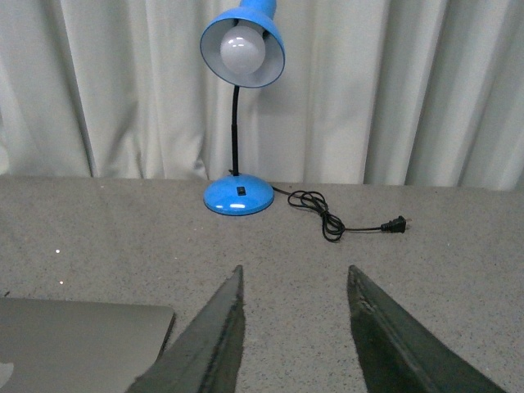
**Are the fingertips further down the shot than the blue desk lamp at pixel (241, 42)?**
Yes.

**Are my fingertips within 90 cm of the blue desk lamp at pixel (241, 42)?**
Yes.

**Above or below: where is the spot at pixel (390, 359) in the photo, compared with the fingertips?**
Below.

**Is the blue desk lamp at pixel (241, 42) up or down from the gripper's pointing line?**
Up.

